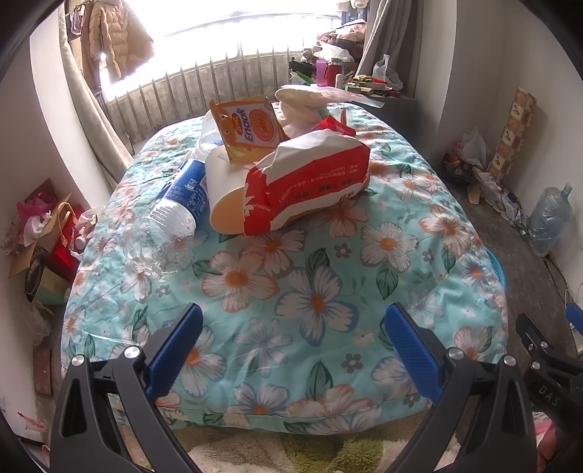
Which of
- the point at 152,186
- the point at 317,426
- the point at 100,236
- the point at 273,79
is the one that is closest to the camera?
the point at 317,426

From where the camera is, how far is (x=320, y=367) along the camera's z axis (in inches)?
6.19

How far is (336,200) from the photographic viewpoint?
230 mm

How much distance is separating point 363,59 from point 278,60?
106.0 centimetres

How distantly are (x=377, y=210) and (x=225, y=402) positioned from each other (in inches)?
9.94

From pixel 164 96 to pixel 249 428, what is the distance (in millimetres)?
2417

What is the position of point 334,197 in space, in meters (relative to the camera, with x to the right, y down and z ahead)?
(0.043, -0.050, 0.222)

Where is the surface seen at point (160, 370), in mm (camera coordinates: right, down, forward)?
(-48, 45, 62)

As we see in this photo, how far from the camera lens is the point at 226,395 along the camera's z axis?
0.145 meters

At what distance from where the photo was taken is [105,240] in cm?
24.0

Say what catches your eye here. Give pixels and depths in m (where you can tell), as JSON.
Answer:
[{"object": "soft cloth quilt", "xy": [310, 291], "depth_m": 0.194}, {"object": "shiny red wrapper", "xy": [310, 189], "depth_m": 0.202}, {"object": "clear crinkly plastic bottle", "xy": [171, 226]}]

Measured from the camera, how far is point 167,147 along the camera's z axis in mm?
399

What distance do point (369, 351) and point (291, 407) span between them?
7.8 cm

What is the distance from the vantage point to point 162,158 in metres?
0.377

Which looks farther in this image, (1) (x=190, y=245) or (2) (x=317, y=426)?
(1) (x=190, y=245)

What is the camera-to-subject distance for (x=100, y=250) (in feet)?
0.755

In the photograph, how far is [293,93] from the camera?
230 mm

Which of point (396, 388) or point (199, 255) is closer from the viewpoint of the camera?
point (396, 388)
